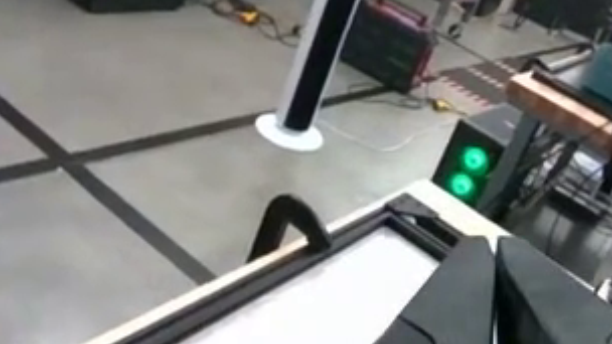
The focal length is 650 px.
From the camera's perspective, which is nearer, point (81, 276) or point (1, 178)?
point (81, 276)

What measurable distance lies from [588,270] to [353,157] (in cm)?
116.5

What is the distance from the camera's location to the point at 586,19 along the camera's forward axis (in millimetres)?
5020

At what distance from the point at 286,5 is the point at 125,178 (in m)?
2.63

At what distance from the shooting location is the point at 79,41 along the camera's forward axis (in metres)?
3.24

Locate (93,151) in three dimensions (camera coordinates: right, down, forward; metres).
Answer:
(-0.728, -0.073, 2.491)

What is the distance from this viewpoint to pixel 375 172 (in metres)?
2.99

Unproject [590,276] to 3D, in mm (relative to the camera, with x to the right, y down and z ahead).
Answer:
(1151, 429, 2493)

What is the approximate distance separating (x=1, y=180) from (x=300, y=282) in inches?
68.44

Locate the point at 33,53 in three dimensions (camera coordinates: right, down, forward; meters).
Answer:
(-1.120, -0.503, 3.003)

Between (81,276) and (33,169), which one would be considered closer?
(81,276)

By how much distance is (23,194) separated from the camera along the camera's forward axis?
2.18 meters

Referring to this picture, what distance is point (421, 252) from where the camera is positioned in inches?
33.71

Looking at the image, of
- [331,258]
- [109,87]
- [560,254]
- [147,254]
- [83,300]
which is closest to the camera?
[331,258]

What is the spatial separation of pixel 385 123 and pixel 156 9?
57.02 inches

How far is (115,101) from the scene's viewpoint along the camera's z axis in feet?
9.36

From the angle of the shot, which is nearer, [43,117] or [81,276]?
[81,276]

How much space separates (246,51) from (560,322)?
3784 millimetres

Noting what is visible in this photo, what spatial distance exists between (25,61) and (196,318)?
2571 millimetres

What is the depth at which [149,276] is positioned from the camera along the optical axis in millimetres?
2002

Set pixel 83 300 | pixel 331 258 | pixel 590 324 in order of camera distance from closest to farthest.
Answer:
pixel 590 324
pixel 331 258
pixel 83 300

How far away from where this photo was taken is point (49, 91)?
2.77 m

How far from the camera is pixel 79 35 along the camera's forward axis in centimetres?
330.3
